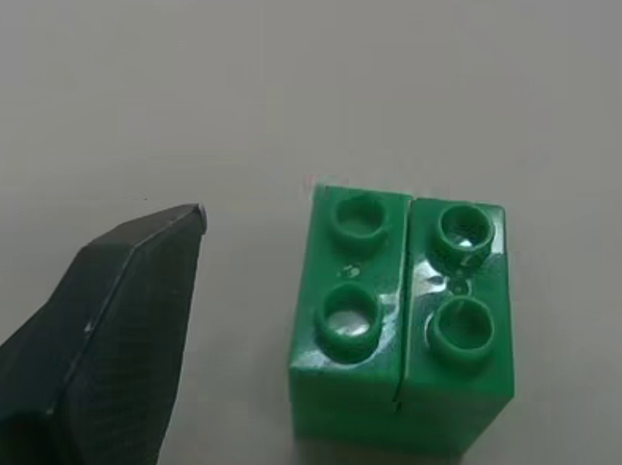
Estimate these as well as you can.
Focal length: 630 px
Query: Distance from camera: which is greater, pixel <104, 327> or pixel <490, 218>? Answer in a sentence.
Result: Ranking pixel <104, 327> and pixel <490, 218> by depth, the farther comes out as pixel <490, 218>.
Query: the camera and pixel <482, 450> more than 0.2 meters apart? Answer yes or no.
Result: no
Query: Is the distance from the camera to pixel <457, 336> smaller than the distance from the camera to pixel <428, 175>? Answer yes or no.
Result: yes
